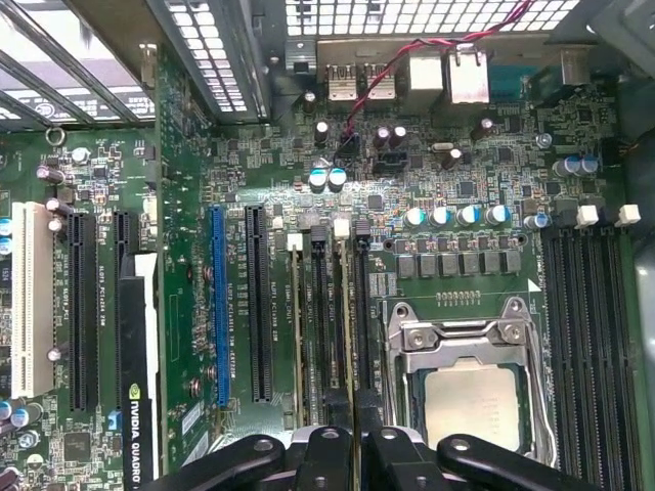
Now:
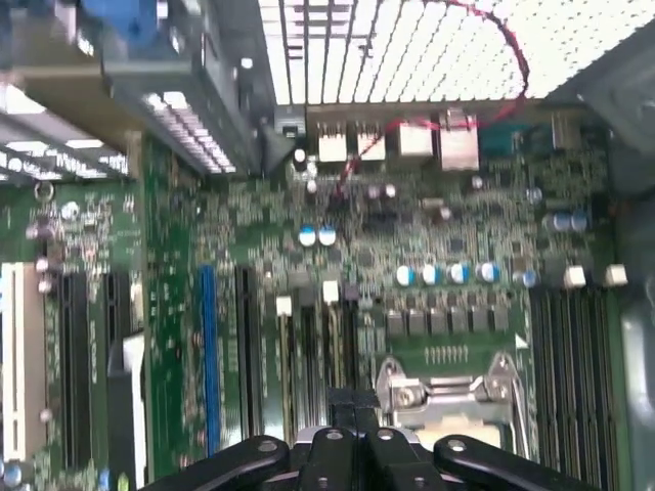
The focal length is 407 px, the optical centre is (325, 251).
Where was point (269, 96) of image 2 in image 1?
[281, 24]
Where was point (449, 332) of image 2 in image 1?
[461, 275]
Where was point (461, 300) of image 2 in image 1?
[472, 243]
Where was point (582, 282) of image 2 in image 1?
[595, 220]
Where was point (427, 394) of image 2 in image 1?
[439, 337]
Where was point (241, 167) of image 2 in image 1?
[252, 105]
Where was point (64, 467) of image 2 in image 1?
[72, 410]
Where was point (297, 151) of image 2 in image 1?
[307, 94]
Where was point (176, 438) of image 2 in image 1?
[187, 356]
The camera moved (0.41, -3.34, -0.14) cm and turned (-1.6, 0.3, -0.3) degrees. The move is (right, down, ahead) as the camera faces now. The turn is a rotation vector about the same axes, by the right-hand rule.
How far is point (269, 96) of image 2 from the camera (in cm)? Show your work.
Same point in image 1: (281, 24)
Lens distortion: small
Without the rotation = (281, 24) rotated by (1.6, -0.3, 0.3) degrees = (279, 8)
Shift in y = 8 - 96 = -88 px
Pixels from centre = 8 - 251 = -243 px
Depth = (focal length * move down - pixels from centre * move ahead) / shift = (407 * (-3.34) - (-243) * (-0.14)) / (-88) = (-1359.38 - 34.02) / (-88) = -1393.4 / (-88) = 15.8 cm
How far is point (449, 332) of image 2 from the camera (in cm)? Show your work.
Same point in image 1: (461, 275)
Lens distortion: small
Without the rotation = (461, 275) rotated by (1.6, -0.3, 0.3) degrees = (458, 264)
Shift in y = 264 - 332 = -68 px
Pixels from centre = 264 - 251 = 13 px
Depth = (focal length * move down - pixels from centre * move ahead) / shift = (407 * (-3.34) - 13 * (-0.14)) / (-68) = (-1359.38 - (-1.82)) / (-68) = -1357.56 / (-68) = 20.0 cm
